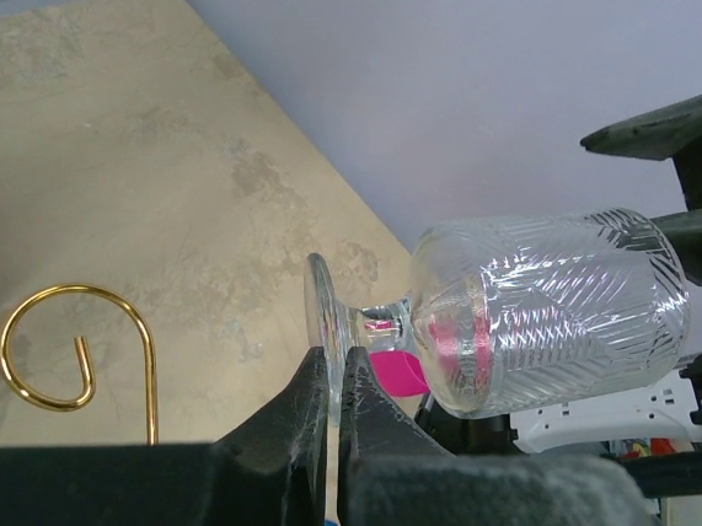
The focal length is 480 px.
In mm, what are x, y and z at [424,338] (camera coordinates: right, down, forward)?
(23, 23, 147)

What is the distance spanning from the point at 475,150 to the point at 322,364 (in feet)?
2.135

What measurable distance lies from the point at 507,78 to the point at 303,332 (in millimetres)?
434

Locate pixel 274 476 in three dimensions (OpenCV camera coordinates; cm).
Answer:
(-0.7, 2.0, 4.4)

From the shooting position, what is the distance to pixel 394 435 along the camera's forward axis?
0.260 feet

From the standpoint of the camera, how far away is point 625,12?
540 millimetres

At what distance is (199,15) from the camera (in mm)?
769

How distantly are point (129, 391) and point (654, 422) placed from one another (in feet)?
1.733

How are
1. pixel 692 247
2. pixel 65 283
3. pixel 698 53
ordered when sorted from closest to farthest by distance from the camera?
1. pixel 692 247
2. pixel 65 283
3. pixel 698 53

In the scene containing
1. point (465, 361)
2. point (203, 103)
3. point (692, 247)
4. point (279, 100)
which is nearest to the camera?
point (465, 361)

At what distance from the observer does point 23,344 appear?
0.428 meters

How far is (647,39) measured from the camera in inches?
21.40

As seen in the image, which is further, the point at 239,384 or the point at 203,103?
the point at 203,103

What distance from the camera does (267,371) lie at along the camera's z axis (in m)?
0.569

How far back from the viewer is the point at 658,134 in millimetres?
180

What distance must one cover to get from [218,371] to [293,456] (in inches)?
19.39

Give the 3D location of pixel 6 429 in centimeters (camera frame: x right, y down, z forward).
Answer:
(-28.4, 13.8, 39.6)

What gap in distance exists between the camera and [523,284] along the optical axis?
0.462 feet

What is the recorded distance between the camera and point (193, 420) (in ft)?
1.614

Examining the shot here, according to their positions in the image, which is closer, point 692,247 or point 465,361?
point 465,361

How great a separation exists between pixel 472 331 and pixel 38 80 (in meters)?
0.596

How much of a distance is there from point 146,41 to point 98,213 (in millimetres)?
283

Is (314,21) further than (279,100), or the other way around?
(279,100)
